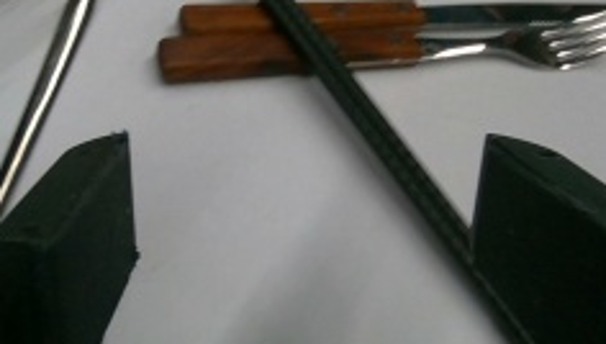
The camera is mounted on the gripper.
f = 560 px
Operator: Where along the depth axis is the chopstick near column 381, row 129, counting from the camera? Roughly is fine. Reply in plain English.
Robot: 180mm, roughly.
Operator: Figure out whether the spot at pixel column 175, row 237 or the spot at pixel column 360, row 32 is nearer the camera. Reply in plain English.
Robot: Closer: the spot at pixel column 175, row 237
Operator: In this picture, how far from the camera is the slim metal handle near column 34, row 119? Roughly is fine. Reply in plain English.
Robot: About 170mm.
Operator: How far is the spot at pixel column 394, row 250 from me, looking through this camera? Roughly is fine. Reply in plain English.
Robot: It's 170mm away.
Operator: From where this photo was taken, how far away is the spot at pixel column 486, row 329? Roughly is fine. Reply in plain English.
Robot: 161mm.
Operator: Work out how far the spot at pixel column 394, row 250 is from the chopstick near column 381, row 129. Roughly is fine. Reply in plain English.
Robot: roughly 38mm
